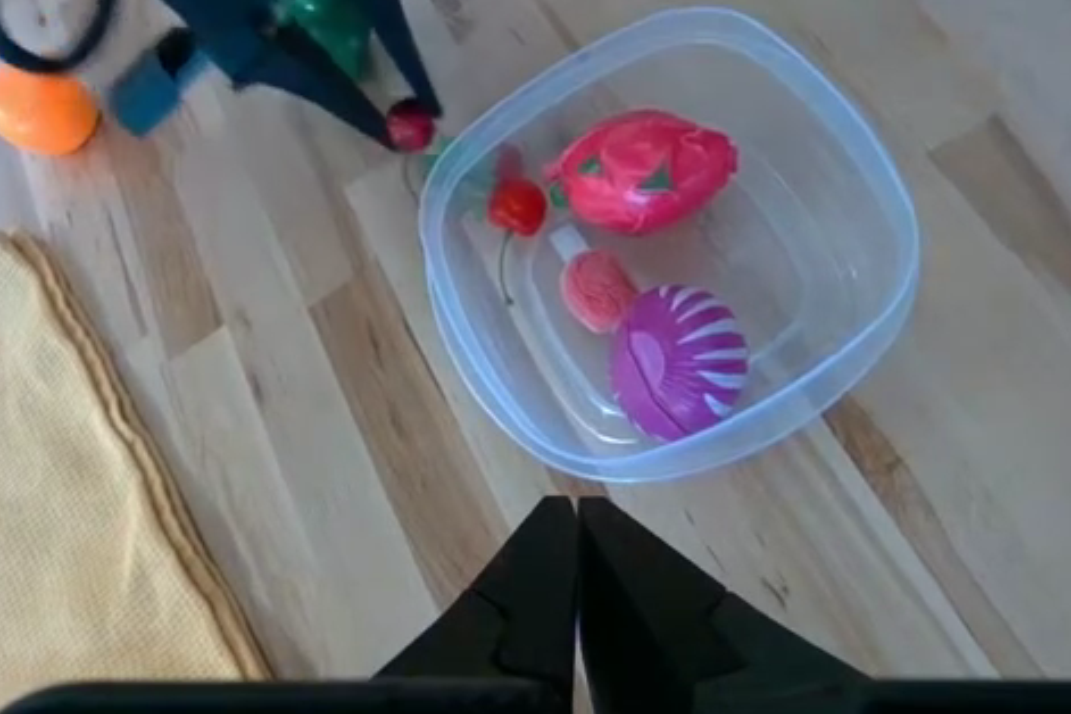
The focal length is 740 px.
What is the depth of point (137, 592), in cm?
31.6
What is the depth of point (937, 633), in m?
0.239
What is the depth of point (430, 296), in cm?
31.5
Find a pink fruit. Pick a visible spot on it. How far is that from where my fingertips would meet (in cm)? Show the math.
Where the fingertips would meet: at (588, 536), depth ≈ 11.0 cm
Pink fruit: at (644, 171), depth ≈ 27.3 cm
Forward = object depth - fingertip depth = 27.3 - 11.0 = 16.3 cm
Right of the fingertips ≈ 3.6 cm
Down from the fingertips ≈ -10.7 cm
Straight-line distance = sqrt(forward^2 + right^2 + down^2) = sqrt(16.3^2 + 3.6^2 + (-10.7)^2) = 19.8 cm
